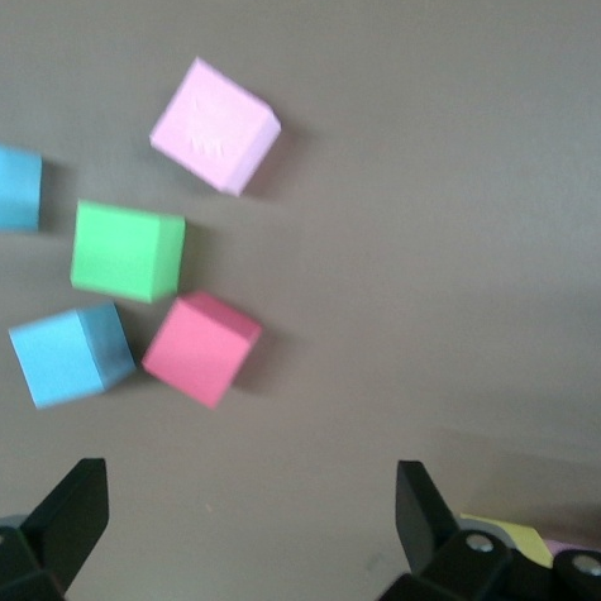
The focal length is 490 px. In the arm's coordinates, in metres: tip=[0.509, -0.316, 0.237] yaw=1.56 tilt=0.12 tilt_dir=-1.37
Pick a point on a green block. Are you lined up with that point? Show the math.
Green block: pixel (128, 249)
Going straight down, the gripper lands at: (304, 344)
Offset right in the image ≈ -0.119 m
Offset up in the image ≈ 0.081 m
Image right, in the arm's axes = (cos(yaw), sin(yaw)) = (cos(1.56), sin(1.56)) = (0.011, 1.000)
Image up, in the arm's axes = (-sin(yaw), cos(yaw)) = (-1.000, 0.011)
Move = offset right * image right + offset up * image up = -0.119 * (0.011, 1.000) + 0.081 * (-1.000, 0.011) = (-0.082, -0.118) m
Goal = tip + move = (0.509, -0.316) + (-0.082, -0.118) = (0.427, -0.434) m
Distance to move = sqrt((-0.082)^2 + (-0.118)^2) = 0.144 m
Lined up (within 0.02 m)? 0.144 >= 0.02, so no
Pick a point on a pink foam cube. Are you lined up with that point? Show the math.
Pink foam cube: pixel (198, 351)
Going straight down, the gripper lands at: (304, 344)
Offset right in the image ≈ -0.072 m
Offset up in the image ≈ 0.006 m
Image right, in the arm's axes = (cos(yaw), sin(yaw)) = (cos(1.56), sin(1.56)) = (0.011, 1.000)
Image up, in the arm's axes = (-sin(yaw), cos(yaw)) = (-1.000, 0.011)
Move = offset right * image right + offset up * image up = -0.072 * (0.011, 1.000) + 0.006 * (-1.000, 0.011) = (-0.007, -0.072) m
Goal = tip + move = (0.509, -0.316) + (-0.007, -0.072) = (0.502, -0.388) m
Distance to move = sqrt((-0.007)^2 + (-0.072)^2) = 0.072 m
Lined up (within 0.02 m)? 0.072 >= 0.02, so no
